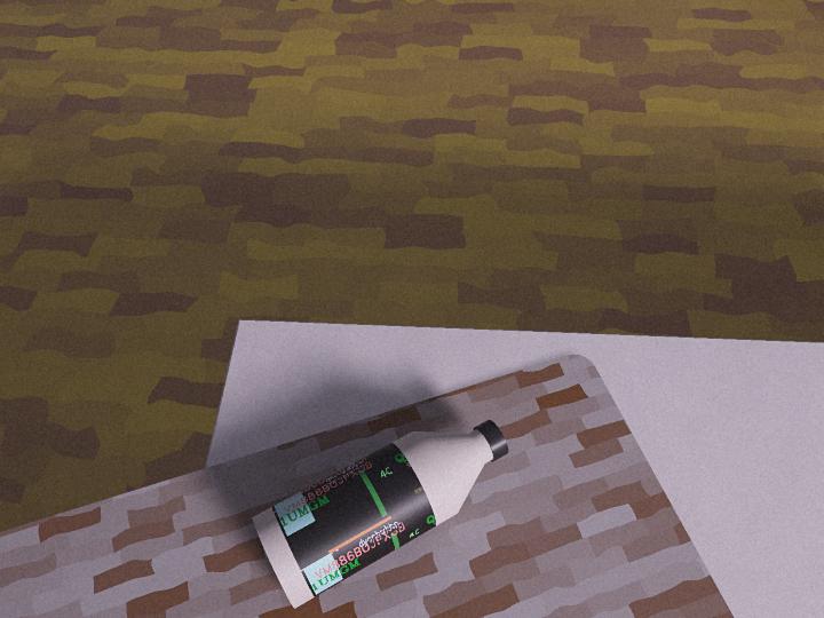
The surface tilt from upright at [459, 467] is 48°.
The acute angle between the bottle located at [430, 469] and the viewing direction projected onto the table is 61°.
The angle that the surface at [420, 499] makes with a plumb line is 52°.
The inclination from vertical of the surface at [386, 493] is 78°.
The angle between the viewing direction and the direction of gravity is 34°.
